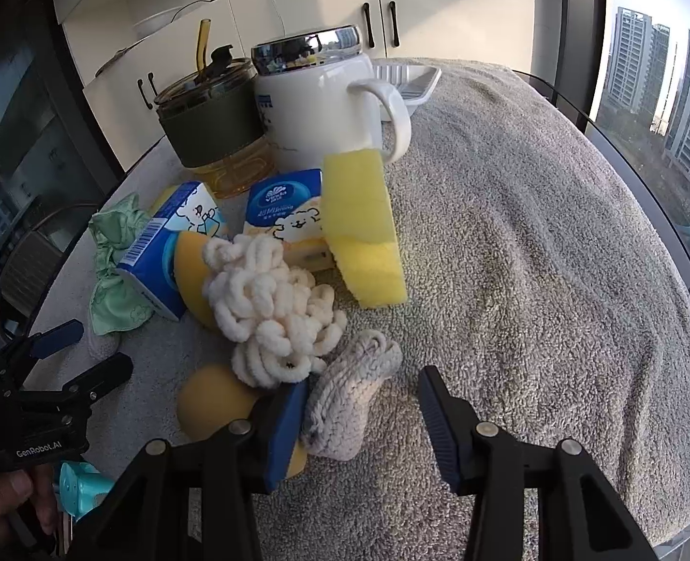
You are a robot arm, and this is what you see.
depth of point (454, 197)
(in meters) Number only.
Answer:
0.194
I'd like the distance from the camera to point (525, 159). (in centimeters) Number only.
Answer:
21.6
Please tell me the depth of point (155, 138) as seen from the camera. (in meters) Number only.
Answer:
0.858
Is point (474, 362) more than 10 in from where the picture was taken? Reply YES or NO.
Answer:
NO.
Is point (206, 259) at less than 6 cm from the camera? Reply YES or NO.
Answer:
NO.
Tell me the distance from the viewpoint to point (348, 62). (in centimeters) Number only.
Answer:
14.9
